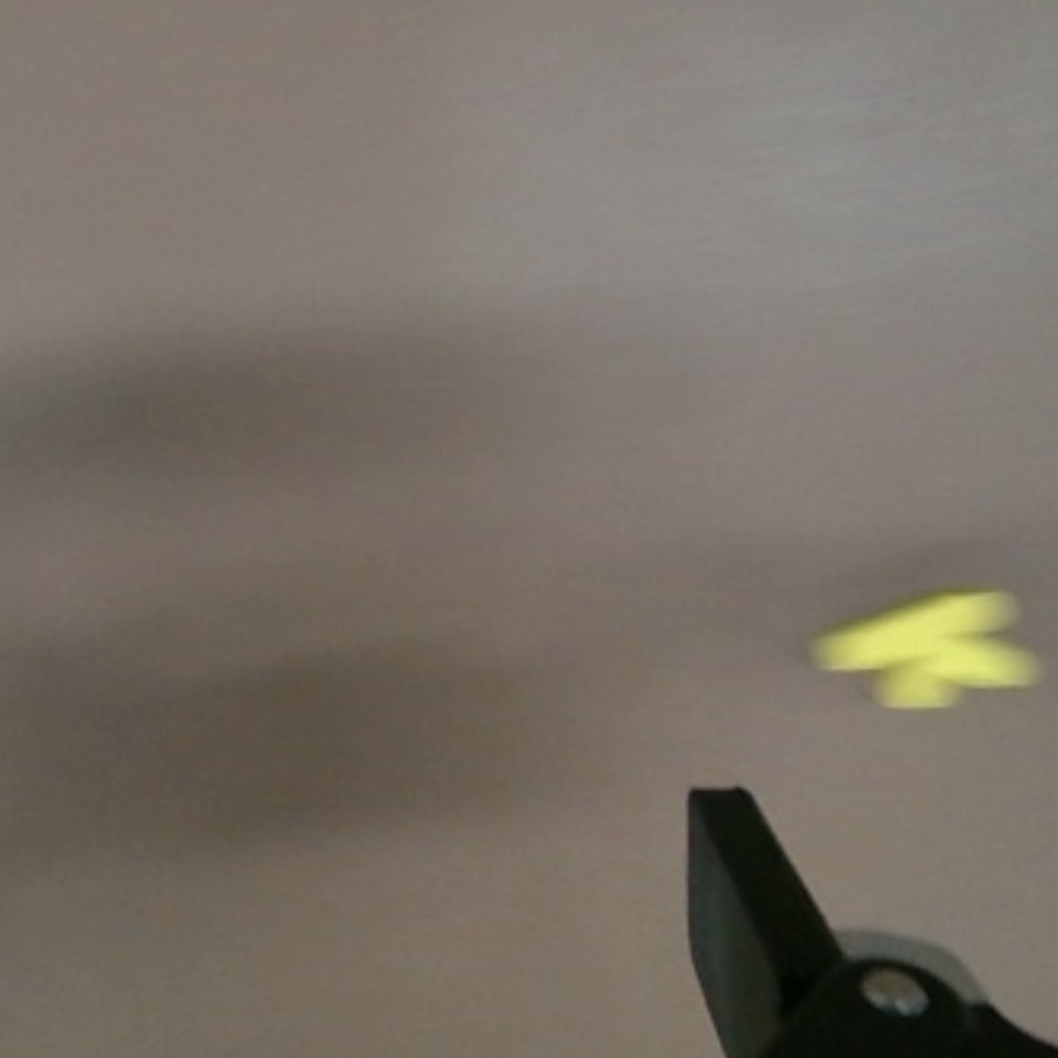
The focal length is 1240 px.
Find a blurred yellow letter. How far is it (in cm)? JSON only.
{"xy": [928, 648], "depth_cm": 25.3}
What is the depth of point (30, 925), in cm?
27.2
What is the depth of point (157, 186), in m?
0.258
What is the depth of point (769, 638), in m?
0.256
